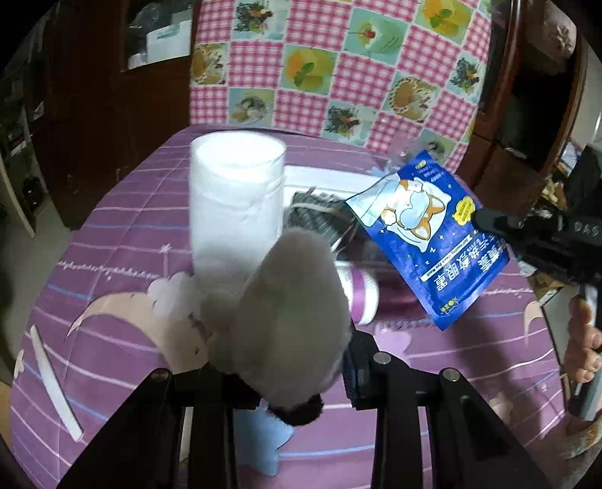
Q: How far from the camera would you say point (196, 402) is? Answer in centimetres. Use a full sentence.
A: Point (196, 402) appears at a camera distance of 5.2 cm.
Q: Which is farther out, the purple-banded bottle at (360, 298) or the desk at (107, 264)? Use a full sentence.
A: Given the purple-banded bottle at (360, 298) and the desk at (107, 264), the farther one from the lens is the desk.
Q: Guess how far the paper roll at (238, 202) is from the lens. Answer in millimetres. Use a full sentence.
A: The camera is separated from the paper roll at (238, 202) by 174 mm.
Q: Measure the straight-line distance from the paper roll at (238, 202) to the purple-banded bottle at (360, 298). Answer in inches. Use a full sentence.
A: The estimated distance from the purple-banded bottle at (360, 298) to the paper roll at (238, 202) is 5.0 in.
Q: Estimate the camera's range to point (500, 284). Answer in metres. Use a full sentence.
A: Relative to the camera, point (500, 284) sits at a depth of 0.291 m.
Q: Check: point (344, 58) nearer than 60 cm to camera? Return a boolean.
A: True
